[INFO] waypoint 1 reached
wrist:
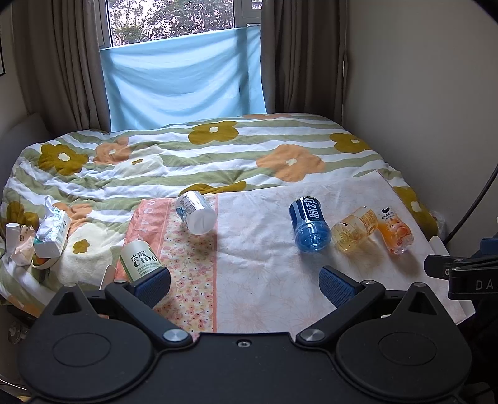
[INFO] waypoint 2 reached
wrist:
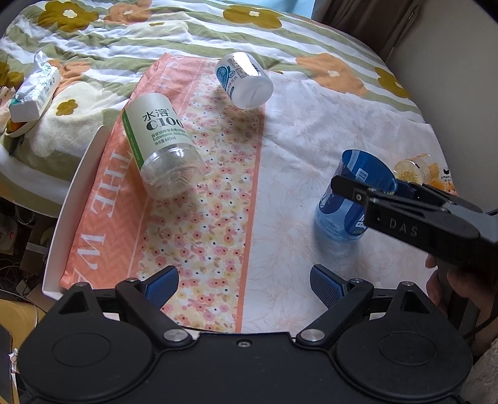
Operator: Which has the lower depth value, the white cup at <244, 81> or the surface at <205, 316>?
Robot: The surface at <205, 316> is closest.
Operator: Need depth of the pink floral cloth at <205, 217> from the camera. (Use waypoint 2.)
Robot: 0.244 meters.
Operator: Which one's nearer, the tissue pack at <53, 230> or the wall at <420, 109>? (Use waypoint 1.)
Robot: Closer: the tissue pack
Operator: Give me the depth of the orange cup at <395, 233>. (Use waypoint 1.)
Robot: About 0.364 meters.
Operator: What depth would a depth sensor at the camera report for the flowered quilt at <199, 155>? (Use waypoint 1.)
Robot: 1.028 meters.
